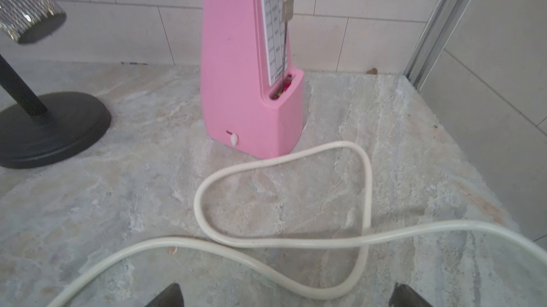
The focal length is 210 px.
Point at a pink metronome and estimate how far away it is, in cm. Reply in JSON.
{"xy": [251, 67], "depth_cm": 19.2}
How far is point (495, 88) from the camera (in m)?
0.306
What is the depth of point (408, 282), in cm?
17.9
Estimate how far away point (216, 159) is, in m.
0.248
